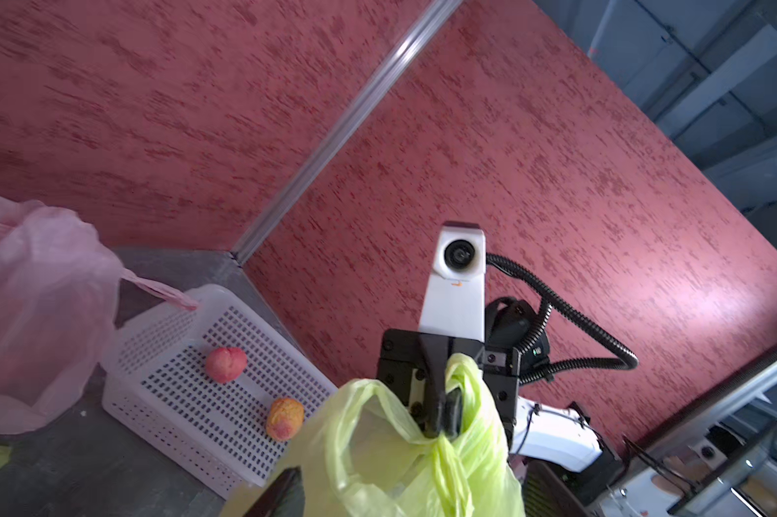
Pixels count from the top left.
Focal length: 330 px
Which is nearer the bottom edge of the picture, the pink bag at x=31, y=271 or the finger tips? The finger tips
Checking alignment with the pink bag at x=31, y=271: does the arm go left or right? Left
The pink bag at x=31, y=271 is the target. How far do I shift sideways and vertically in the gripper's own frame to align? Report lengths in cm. Left: 37.7 cm / down: 4.2 cm
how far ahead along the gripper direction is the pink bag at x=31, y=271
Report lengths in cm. 23.8 cm
